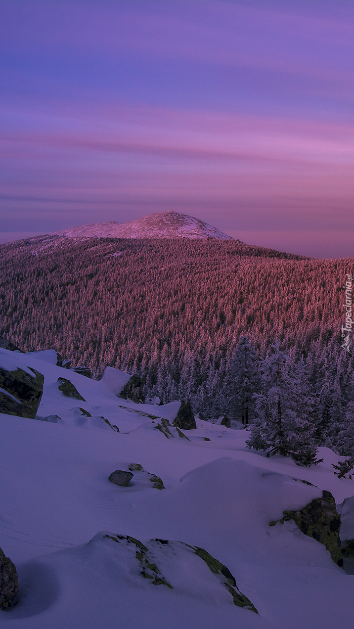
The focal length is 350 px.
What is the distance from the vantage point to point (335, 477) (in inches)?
706

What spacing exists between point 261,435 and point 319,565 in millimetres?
12954

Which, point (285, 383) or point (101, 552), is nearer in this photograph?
point (101, 552)

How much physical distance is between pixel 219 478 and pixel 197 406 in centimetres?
5699

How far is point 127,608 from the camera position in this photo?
3861 mm

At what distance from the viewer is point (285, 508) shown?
8305mm

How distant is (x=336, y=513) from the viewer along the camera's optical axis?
8148 millimetres

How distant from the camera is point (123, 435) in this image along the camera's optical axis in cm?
1521

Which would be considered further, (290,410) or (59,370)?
(59,370)

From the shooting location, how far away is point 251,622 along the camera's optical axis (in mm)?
4543

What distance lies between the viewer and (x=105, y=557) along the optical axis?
176 inches

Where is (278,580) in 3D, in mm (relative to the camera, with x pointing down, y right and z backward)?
(5026, 1909, -6664)

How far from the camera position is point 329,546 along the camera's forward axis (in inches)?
303

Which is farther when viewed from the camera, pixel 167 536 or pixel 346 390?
pixel 346 390

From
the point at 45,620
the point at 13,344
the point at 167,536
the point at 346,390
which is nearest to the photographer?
the point at 45,620

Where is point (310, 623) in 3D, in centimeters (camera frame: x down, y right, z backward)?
(476, 205, -544)

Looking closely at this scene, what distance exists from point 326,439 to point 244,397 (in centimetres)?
1101

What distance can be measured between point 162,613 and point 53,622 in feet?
4.06

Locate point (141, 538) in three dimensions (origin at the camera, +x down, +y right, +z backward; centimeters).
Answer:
(366, -59, -577)

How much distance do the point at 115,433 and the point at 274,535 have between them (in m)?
8.60

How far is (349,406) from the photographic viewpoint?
27672 mm

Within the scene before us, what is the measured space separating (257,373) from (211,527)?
26456 mm

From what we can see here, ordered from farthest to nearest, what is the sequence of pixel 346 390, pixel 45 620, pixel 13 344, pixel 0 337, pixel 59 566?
pixel 346 390
pixel 13 344
pixel 0 337
pixel 59 566
pixel 45 620
